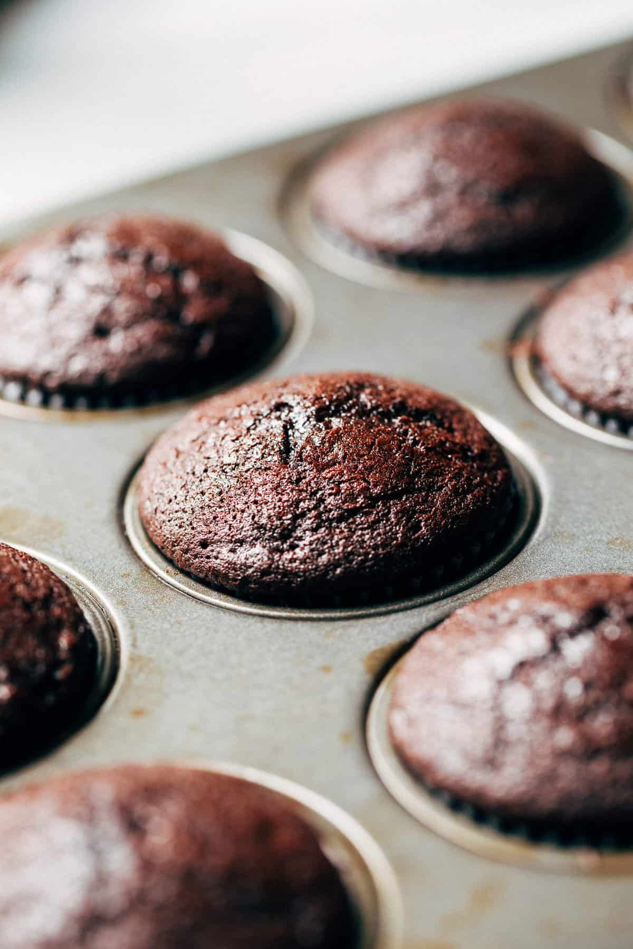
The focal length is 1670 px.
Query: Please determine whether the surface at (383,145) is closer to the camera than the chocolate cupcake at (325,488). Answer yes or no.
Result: no
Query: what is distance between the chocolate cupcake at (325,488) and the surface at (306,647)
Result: approx. 3.0 centimetres
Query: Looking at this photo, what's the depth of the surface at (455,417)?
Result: approx. 31.7 centimetres
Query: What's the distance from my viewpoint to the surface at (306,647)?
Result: approx. 28.3 centimetres
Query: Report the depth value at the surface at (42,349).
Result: approx. 34.3 centimetres
